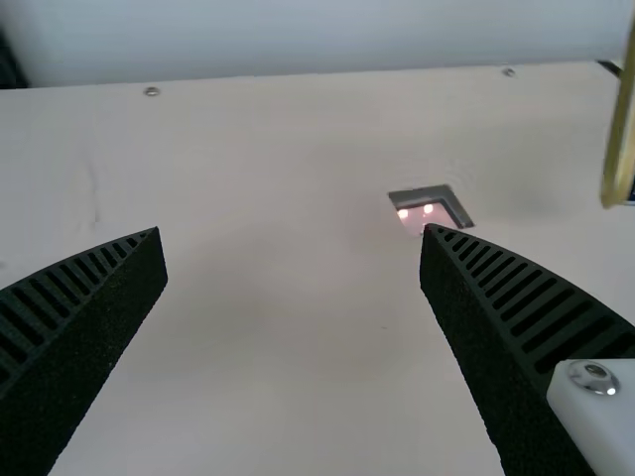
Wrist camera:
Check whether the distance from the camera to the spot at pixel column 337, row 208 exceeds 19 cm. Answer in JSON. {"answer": true}
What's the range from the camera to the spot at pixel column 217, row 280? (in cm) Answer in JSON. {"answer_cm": 26.6}
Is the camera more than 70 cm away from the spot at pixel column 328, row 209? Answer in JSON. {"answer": false}
